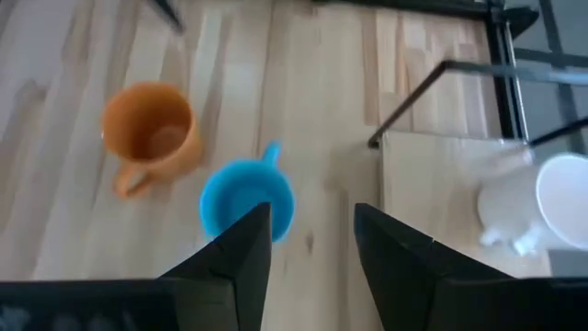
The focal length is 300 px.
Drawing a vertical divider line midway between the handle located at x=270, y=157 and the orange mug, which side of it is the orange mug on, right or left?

left

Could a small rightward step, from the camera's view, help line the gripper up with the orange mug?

no

